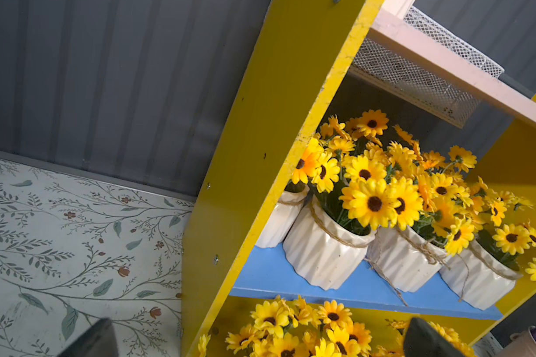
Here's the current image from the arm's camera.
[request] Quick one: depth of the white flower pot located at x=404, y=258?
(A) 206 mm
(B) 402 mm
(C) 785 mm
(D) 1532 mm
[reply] (B)
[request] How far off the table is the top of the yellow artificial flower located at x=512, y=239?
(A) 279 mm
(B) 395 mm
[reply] (A)
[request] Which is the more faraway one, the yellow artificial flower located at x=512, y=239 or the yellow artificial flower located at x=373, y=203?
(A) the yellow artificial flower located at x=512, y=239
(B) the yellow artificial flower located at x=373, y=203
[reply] (A)
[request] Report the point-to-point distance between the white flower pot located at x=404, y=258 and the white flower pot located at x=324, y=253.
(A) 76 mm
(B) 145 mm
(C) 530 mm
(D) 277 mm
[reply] (B)
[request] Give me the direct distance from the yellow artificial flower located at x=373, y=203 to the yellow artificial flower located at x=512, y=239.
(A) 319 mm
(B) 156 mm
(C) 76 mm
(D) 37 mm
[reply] (A)
